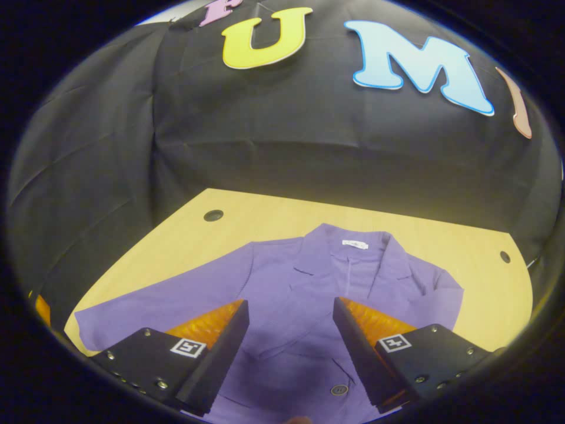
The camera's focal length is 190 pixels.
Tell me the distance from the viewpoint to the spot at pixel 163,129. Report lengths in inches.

That's 23.4 inches.

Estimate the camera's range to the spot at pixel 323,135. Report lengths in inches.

Roughly 16.3 inches.

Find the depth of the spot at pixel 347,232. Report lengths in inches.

Somewhere near 14.7 inches.

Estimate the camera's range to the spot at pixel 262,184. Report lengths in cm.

It's roughly 56.0 centimeters from the lens.

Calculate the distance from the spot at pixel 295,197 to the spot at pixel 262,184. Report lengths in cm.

It comes to 11.1 centimeters.

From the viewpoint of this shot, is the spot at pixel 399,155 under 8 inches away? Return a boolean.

False

